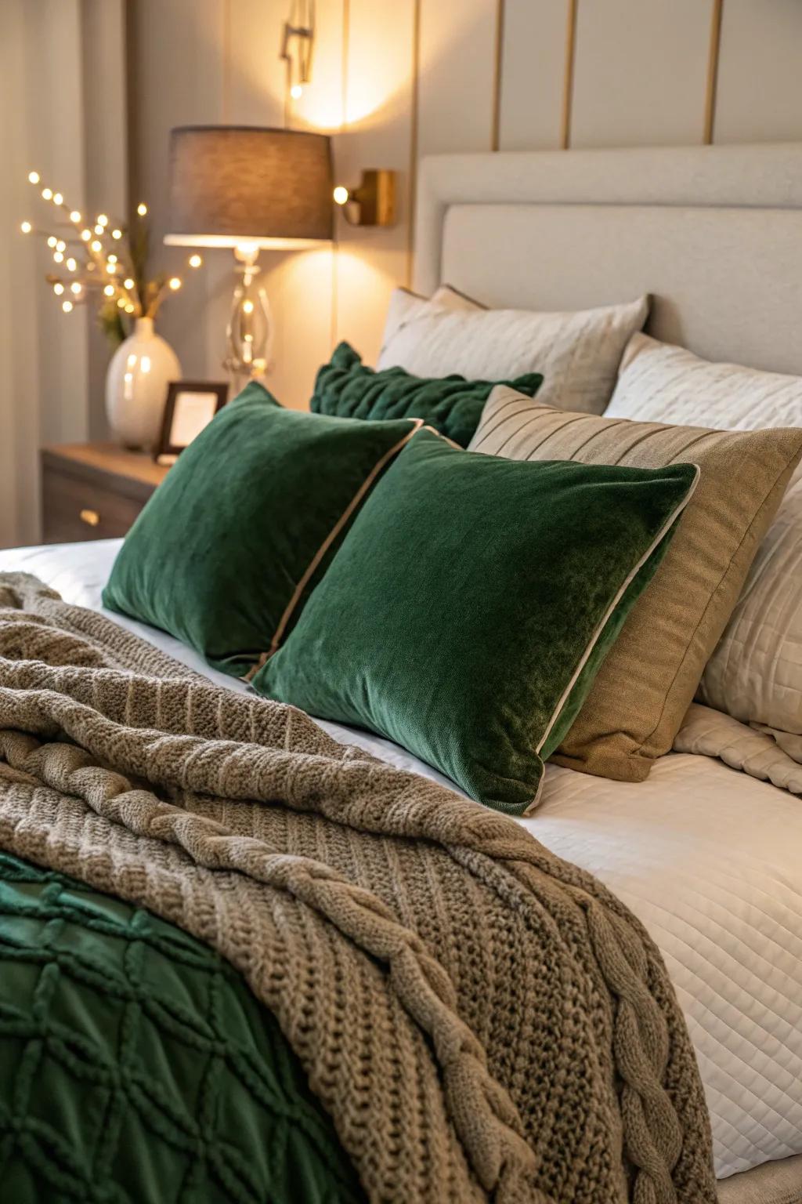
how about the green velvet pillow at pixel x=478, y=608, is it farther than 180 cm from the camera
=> yes
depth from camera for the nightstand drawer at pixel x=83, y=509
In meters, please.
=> I'd say 4.420 m.
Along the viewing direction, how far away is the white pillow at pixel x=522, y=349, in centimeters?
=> I'd estimate 348.9 cm.
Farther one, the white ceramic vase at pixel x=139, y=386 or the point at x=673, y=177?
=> The white ceramic vase at pixel x=139, y=386, it's more distant.
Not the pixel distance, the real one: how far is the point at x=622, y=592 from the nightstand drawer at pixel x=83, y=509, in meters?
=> approx 1.955 m
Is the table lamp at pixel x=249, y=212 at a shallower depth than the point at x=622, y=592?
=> no
